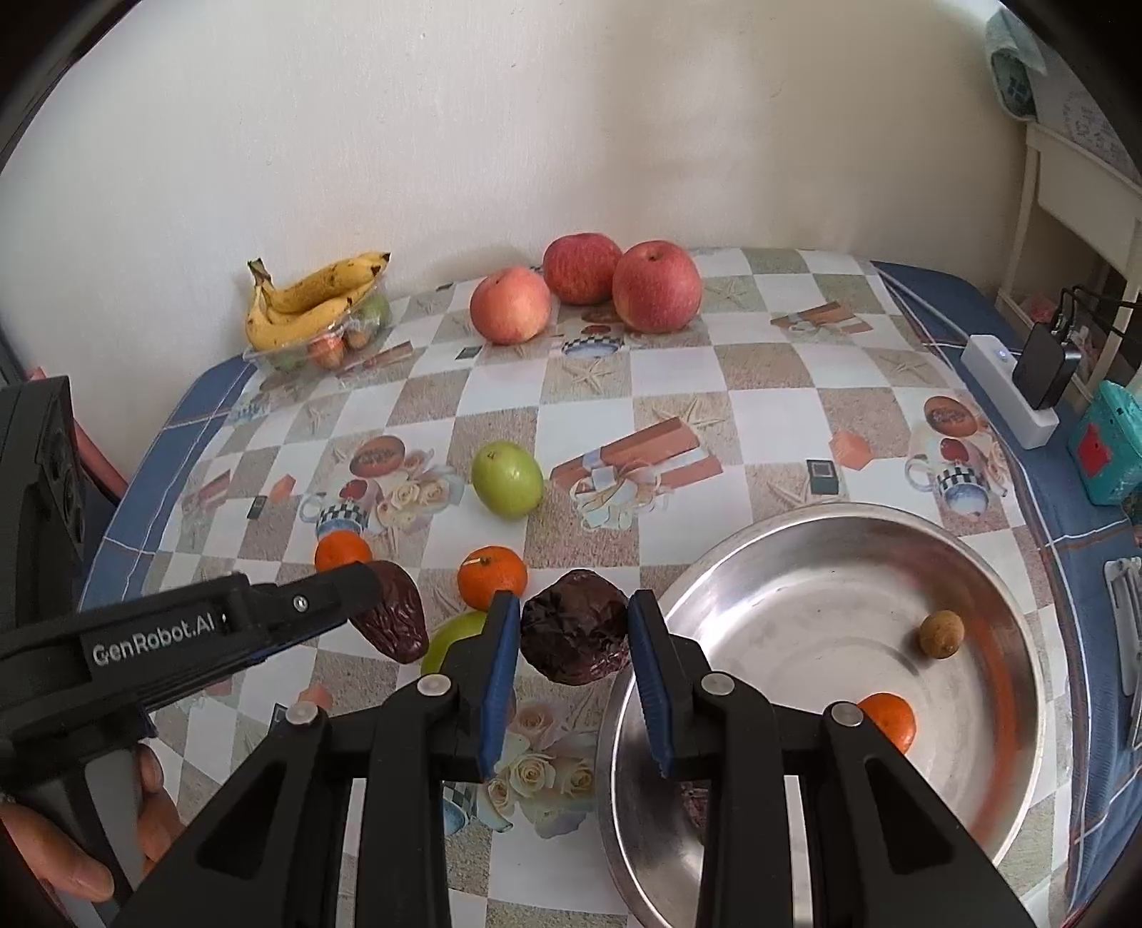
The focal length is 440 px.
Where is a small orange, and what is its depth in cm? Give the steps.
Position in the image: (493, 568)
Opposite edges: (459, 590), (522, 562)
Size in the image = √((522 − 459)² + (590 − 562)²) = 69 px
Physical size ≈ 3.6 cm
Distance from the camera = focal length × physical size / size in the image = 440 × 3.6 / 69 = 23.0 cm
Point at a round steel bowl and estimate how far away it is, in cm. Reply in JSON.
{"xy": [811, 604], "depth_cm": 19.8}
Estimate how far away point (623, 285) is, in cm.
32.3
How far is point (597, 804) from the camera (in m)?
0.14
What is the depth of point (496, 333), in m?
0.36
